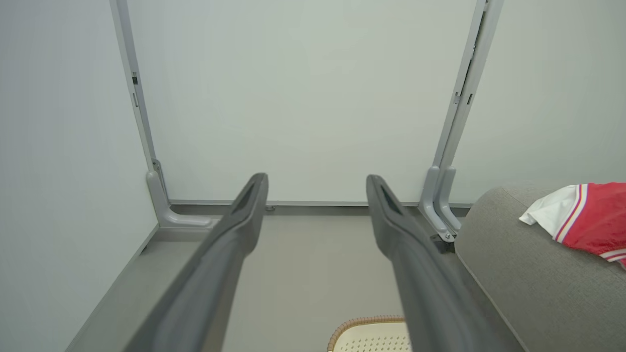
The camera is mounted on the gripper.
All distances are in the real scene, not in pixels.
Q1. Say how far pixel (195, 72) is from pixel (443, 269).
A1. 0.780 m

Q2. Distance of pixel (195, 72) from the lens?
A2. 0.676 m

Q3. camera to pixel (529, 65) distance pls
A3. 0.747 m

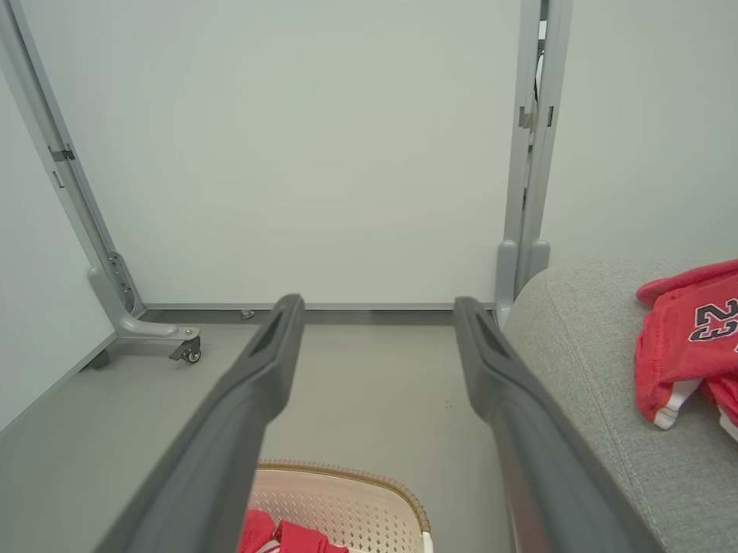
Q4. Say how far pixel (597, 311) is from pixel (364, 148).
A4. 0.533 m

Q5. Distance of pixel (361, 273) from the lens?
A5. 0.889 m

Q6. camera to pixel (211, 67) distance pls
A6. 0.717 m

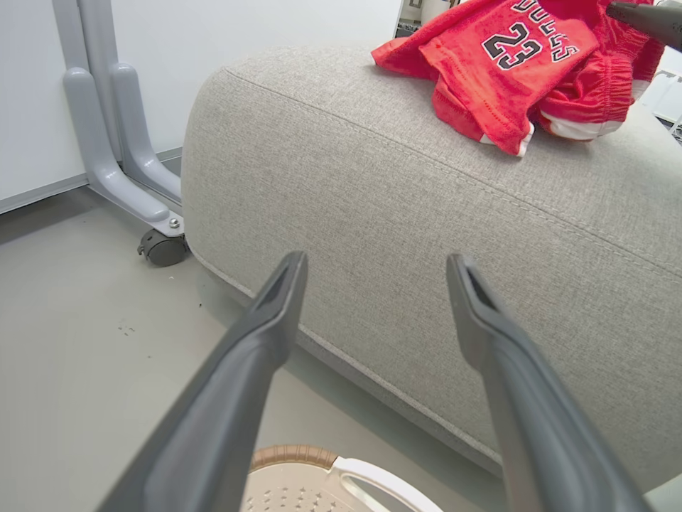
Q7. Say how far pixel (310, 464) is from pixel (608, 139).
A7. 0.350 m

Q8. Distance of pixel (310, 464) from the lens?
A8. 0.246 m

Q9. camera to pixel (356, 435) distance pls
A9. 0.411 m

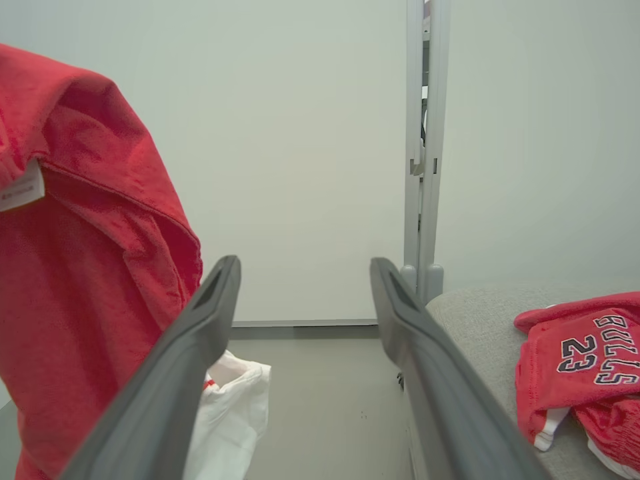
Q10. Say how far pixel (617, 340) is from pixel (434, 161).
A10. 0.559 m

Q11. Distance of pixel (434, 161) from the lens?
A11. 0.756 m

Q12. camera to pixel (89, 138) distance pls
A12. 0.162 m

